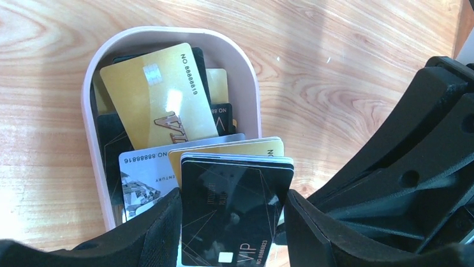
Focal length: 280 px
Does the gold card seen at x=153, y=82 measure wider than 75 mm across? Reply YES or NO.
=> NO.
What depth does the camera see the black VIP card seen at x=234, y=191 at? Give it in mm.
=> It's 140 mm away.
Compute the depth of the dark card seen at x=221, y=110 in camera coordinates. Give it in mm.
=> Maybe 186 mm.
